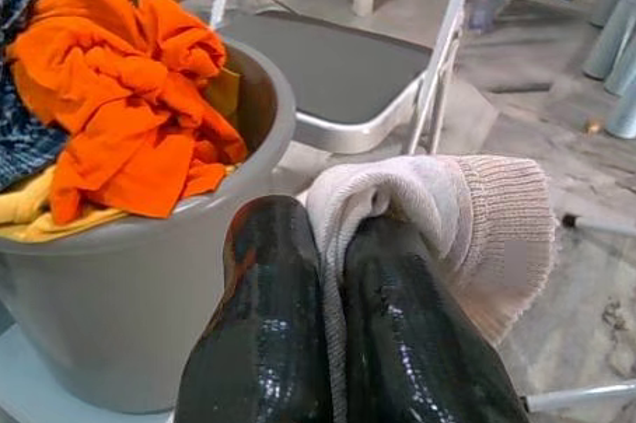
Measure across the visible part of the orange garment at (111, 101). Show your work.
Physical size ≈ 13.6 cm
Edge pixels: (43, 121), (218, 72)
Size in pixels = √((218 − 43)² + (121 − 72)²) = 182 px
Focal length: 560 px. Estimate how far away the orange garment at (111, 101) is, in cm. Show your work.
Depth = focal length × physical size / size in pixels = 560 × 13.6 / 182 = 41.8 cm
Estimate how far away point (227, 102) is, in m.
0.57
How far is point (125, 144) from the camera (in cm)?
37.4
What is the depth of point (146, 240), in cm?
37.2
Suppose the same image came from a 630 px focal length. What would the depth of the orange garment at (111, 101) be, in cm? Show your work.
Depth = focal length × physical size / size in pixels = 630 × 13.6 / 182 = 47.1 cm
